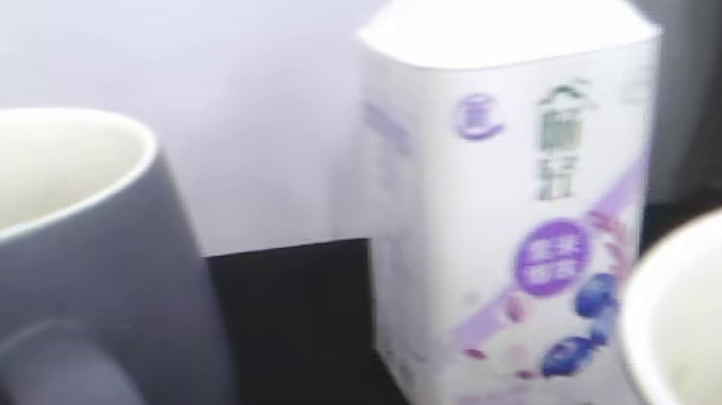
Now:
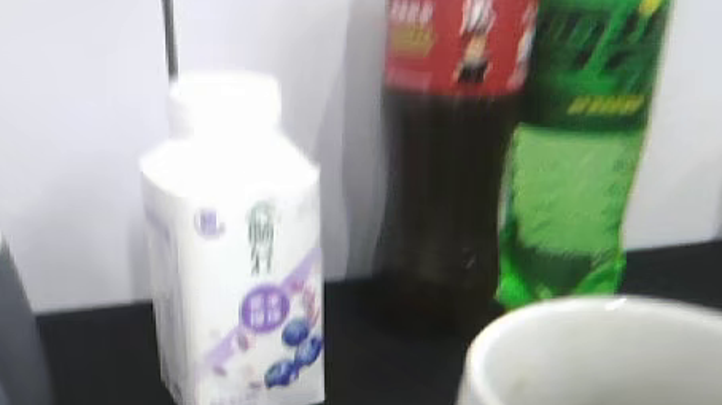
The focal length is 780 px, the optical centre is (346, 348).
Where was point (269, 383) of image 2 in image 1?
[548, 371]
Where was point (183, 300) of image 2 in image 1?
[426, 246]
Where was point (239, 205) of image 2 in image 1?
[529, 87]
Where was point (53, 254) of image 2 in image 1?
[237, 177]
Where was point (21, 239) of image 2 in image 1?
[194, 157]
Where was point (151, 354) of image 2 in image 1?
[362, 314]
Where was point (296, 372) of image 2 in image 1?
[590, 355]
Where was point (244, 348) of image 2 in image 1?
[514, 320]
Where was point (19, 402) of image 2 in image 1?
out of view
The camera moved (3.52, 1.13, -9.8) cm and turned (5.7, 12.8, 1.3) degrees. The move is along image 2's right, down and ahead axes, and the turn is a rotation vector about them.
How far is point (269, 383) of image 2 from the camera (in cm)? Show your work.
In image 1: (548, 371)
Lens distortion: small
With the camera's turn undone = (548, 371) rotated by (-5.7, -12.8, -1.3) degrees = (371, 445)
Shift in x = 371 - 269 = 102 px
Pixels from centre = 371 - 346 = 25 px
Depth = (focal length * move right - pixels from centre * move ahead) / shift = (780 * 3.52 - 25 * (-9.8)) / 102 = (2745.6 - (-245)) / 102 = 2990.6 / 102 = 29.3 cm
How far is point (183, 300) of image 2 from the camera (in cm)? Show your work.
In image 1: (426, 246)
Lens distortion: small
With the camera's turn undone = (426, 246) rotated by (-5.7, -12.8, -1.3) degrees = (249, 325)
Shift in x = 249 - 183 = 66 px
Pixels from centre = 249 - 346 = -97 px
Depth = (focal length * move right - pixels from centre * move ahead) / shift = (780 * 3.52 - (-97) * (-9.8)) / 66 = (2745.6 - 950.6) / 66 = 1795 / 66 = 27.2 cm
